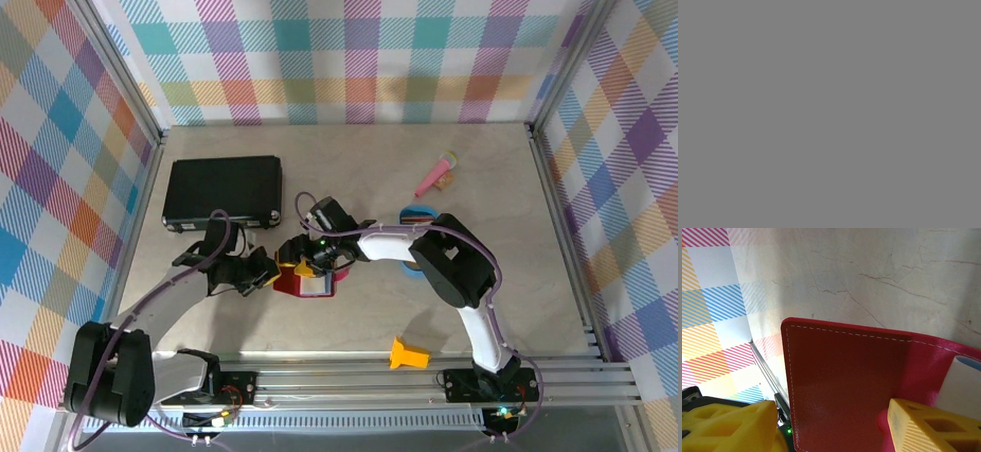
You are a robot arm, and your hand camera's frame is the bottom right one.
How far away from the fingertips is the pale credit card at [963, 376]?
About 0.059 m from the pale credit card at [963, 376].
